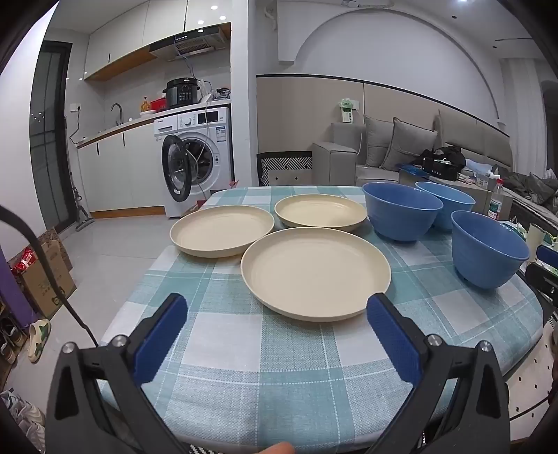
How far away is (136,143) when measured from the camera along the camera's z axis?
1.452 metres

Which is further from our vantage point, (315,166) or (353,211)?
(315,166)

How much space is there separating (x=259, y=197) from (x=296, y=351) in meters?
0.490

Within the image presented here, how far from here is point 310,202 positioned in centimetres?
53.0

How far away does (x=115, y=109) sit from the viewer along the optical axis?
67.51 inches

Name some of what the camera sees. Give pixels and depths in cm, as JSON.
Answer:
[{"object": "tabletop", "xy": [244, 349], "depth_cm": 18.4}]

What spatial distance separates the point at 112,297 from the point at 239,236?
36.74 inches

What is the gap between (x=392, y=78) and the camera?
1.541 m

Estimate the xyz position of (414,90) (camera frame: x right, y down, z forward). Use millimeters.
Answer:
(1477, -1518, 1561)

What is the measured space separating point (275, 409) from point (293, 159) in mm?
2041

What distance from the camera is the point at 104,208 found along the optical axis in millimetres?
1748

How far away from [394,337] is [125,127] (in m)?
2.155

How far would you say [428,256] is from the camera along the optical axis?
0.312m

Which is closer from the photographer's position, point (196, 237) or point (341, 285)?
point (341, 285)

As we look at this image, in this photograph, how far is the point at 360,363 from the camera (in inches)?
6.39

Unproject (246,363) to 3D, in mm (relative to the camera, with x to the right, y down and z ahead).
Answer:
(-28, 121, 170)

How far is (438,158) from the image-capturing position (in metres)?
1.327

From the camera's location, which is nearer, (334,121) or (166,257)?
(166,257)
